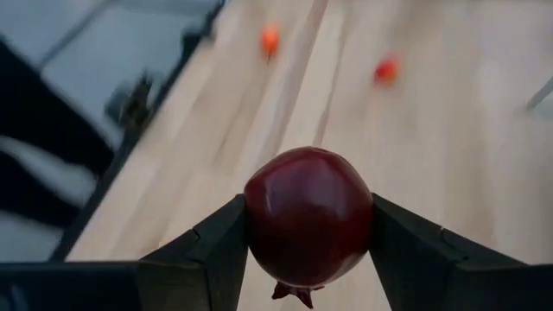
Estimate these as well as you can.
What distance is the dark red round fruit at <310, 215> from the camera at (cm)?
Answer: The depth is 8.1 centimetres.
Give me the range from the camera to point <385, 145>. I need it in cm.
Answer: Point <385, 145> sits about 33.7 centimetres away.
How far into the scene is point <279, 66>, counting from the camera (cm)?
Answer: 42.1 centimetres from the camera.
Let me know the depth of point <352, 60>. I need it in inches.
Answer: It's 16.4 inches away.
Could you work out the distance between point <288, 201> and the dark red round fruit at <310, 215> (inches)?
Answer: My estimate is 0.3 inches.
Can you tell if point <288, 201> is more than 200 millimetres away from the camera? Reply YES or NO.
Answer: NO
